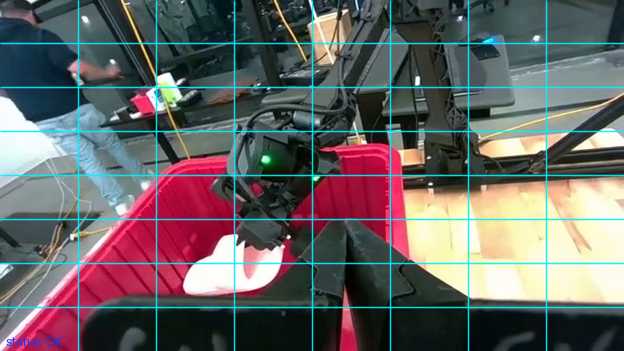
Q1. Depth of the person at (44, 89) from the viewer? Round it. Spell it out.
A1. two hundred ten centimetres

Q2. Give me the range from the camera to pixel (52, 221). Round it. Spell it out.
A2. three hundred twenty-two centimetres

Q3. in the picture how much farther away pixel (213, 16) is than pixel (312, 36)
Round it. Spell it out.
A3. two hundred fifty-three centimetres

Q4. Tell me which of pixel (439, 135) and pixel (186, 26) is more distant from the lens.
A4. pixel (186, 26)

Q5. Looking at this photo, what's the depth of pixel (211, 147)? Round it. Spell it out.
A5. three hundred seventy-four centimetres

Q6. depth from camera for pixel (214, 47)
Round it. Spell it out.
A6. three hundred ninety-five centimetres

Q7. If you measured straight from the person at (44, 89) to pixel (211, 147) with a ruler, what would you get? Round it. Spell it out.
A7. one hundred seventy-six centimetres

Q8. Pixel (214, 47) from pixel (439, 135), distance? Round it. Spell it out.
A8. three hundred ninety-six centimetres

